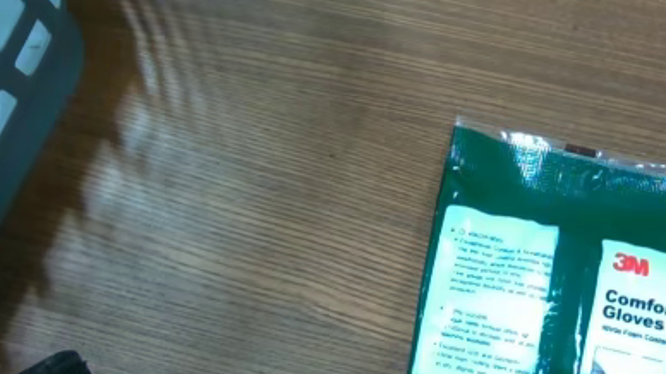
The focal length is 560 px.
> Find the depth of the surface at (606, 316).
22.9 centimetres
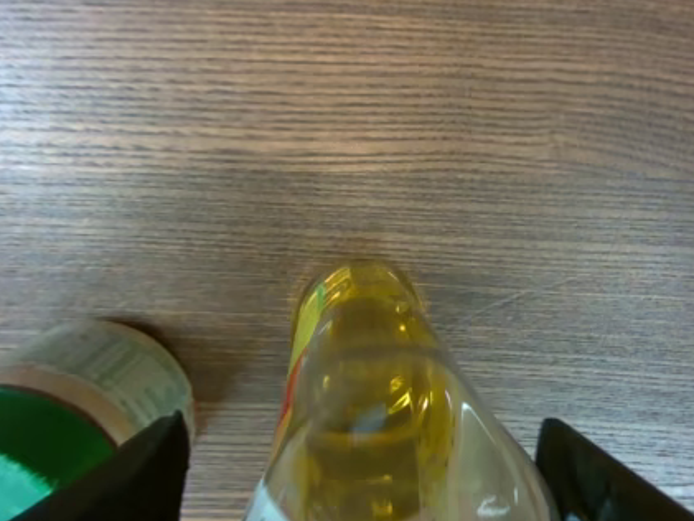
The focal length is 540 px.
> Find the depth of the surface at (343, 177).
18.3 centimetres
